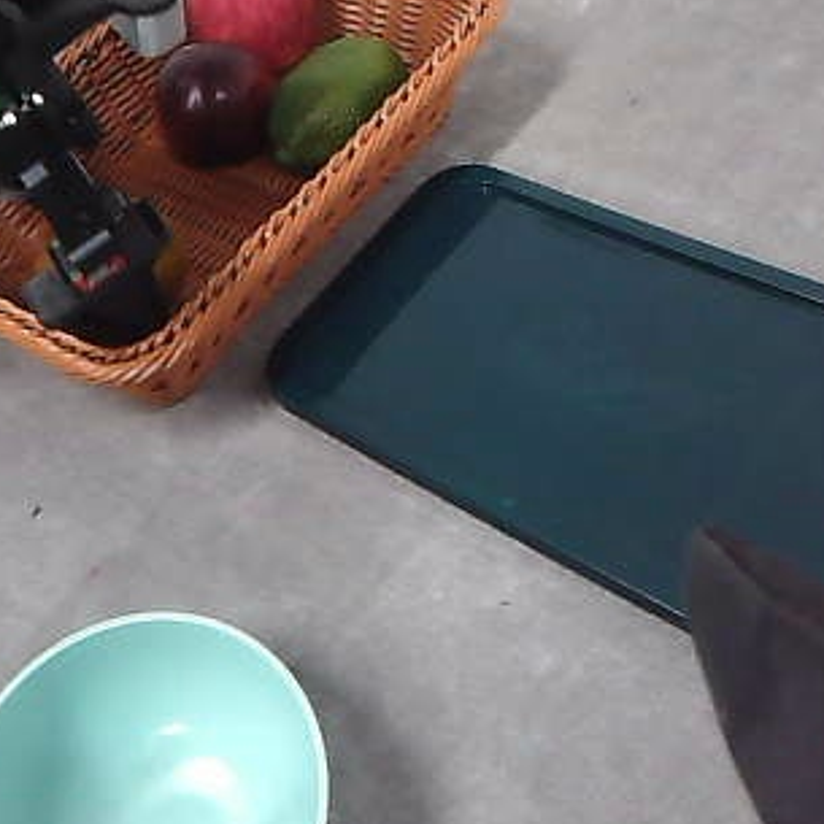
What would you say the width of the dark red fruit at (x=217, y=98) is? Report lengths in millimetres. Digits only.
54
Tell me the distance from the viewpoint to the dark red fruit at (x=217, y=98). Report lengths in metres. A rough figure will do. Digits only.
0.58
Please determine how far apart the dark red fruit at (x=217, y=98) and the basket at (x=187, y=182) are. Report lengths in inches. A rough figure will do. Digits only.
2
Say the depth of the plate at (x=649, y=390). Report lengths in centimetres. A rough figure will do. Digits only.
48
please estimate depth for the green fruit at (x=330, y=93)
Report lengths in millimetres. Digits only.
565
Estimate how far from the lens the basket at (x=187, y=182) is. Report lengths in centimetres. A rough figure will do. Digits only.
62
